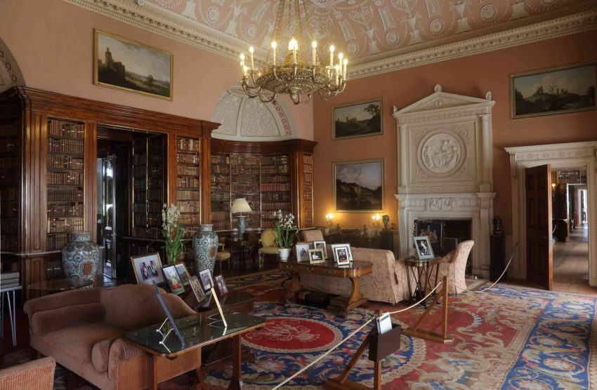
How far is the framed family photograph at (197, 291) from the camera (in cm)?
400.2
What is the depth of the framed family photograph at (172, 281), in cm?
460.2
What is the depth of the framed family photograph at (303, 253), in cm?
655.1
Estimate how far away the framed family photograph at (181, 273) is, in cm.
477.0
